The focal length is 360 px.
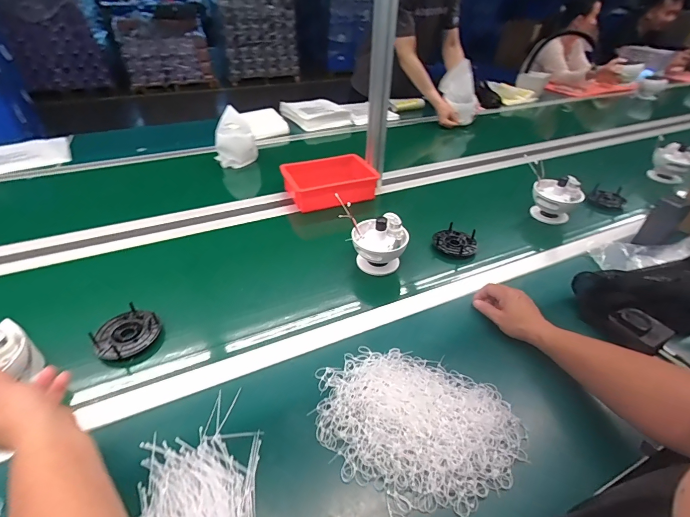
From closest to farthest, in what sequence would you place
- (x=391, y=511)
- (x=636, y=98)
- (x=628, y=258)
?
1. (x=391, y=511)
2. (x=628, y=258)
3. (x=636, y=98)

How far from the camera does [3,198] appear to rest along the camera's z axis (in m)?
1.082

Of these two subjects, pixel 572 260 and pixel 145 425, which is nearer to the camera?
pixel 145 425

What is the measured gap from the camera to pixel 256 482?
44.7 cm

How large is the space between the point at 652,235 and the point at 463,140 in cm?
82.5

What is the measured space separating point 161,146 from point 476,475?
4.623 feet

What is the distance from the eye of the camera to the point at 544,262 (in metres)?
0.867

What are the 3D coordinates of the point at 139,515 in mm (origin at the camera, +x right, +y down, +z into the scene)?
(-240, 300, 415)

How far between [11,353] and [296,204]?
2.097 ft

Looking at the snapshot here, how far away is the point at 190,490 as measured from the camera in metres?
0.432

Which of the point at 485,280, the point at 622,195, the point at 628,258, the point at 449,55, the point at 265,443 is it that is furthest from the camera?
the point at 449,55

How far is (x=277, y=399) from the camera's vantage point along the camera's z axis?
1.745ft

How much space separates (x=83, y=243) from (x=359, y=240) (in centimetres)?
63.5

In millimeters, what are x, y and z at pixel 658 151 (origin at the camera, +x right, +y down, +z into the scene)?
(1041, -357, 1178)

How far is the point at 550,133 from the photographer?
224.5 cm

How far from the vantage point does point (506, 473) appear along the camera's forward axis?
1.500 feet

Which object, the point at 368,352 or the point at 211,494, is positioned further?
the point at 368,352

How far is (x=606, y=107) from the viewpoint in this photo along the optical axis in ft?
6.912

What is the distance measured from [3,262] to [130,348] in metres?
0.448

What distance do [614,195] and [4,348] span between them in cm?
143.1

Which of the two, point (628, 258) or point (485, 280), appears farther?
point (485, 280)

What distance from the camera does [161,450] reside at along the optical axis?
0.474 m

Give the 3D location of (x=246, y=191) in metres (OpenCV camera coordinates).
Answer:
(-0.339, -0.232, 1.225)
